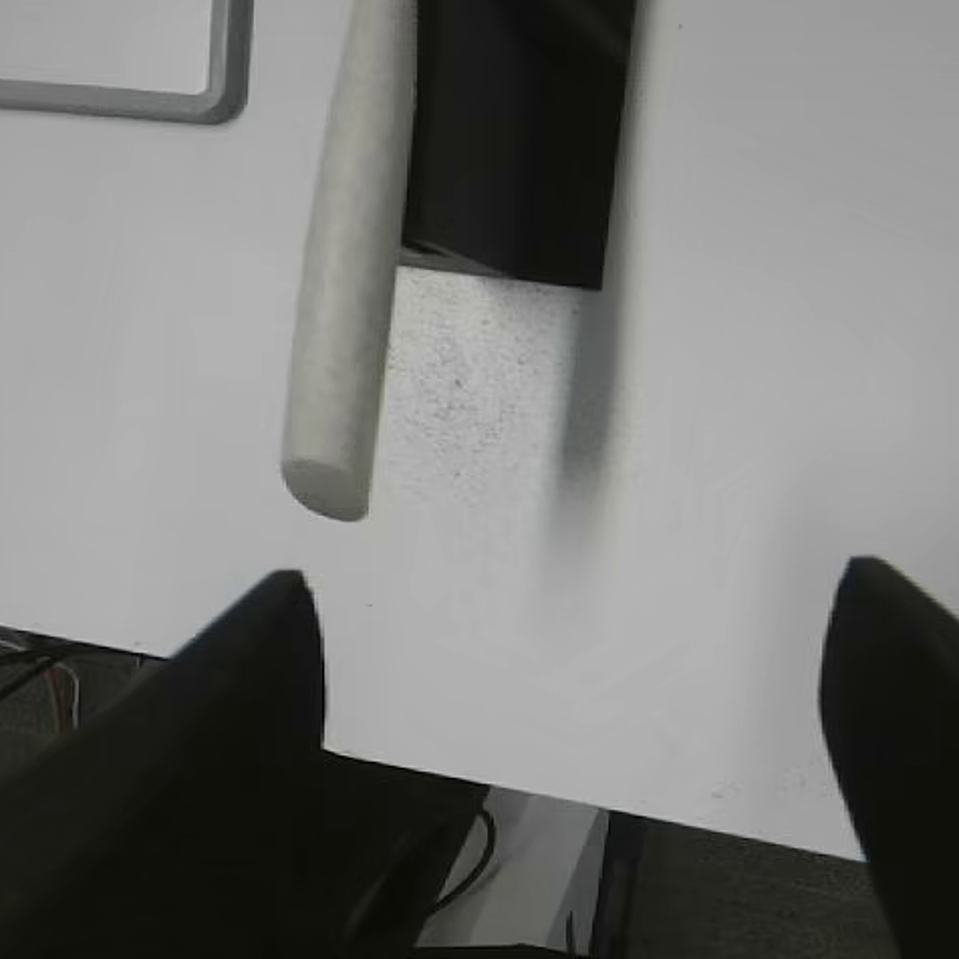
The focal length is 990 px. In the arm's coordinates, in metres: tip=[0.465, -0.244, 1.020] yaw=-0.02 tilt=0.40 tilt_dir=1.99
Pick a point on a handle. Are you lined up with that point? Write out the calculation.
Handle: pixel (341, 254)
Spot straight below the gripper: (678, 467)
Offset right in the image: about -0.063 m
Offset up in the image: about 0.059 m
Image right, in the arm's axes = (cos(yaw), sin(yaw)) = (cos(-0.02), sin(-0.02)) = (1.000, -0.020)
Image up, in the arm's axes = (-sin(yaw), cos(yaw)) = (0.020, 1.000)
Move = offset right * image right + offset up * image up = -0.063 * (1.000, -0.020) + 0.059 * (0.020, 1.000) = (-0.062, 0.060) m
New position = tip + move = (0.465, -0.244) + (-0.062, 0.060) = (0.403, -0.184) m
Length of the move = sqrt((-0.062)^2 + 0.060^2) = 0.086 m
Lined up (within 0.02 m)? 0.086 >= 0.02, so no
